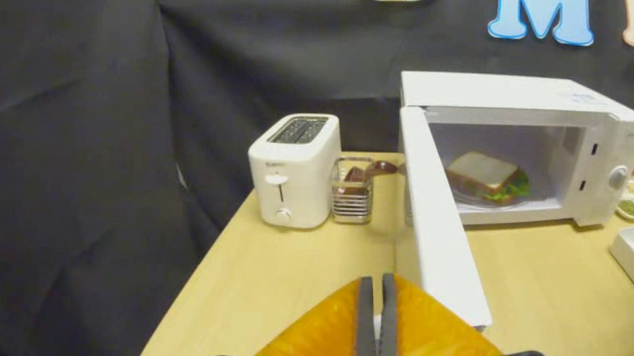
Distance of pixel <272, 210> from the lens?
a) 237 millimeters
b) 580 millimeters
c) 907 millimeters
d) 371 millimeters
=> b
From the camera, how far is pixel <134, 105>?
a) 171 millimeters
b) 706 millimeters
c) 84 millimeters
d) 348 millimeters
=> b
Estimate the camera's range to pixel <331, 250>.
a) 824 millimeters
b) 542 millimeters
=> b
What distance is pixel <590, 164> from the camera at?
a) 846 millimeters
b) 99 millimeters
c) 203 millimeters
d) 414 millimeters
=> d
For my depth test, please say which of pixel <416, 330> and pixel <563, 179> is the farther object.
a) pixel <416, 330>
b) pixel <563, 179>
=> b
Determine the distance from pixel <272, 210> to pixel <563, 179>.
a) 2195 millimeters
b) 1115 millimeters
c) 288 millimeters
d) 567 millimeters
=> d
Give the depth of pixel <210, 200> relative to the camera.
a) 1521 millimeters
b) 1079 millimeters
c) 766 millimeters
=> b
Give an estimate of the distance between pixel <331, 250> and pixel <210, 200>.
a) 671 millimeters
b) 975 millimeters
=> a
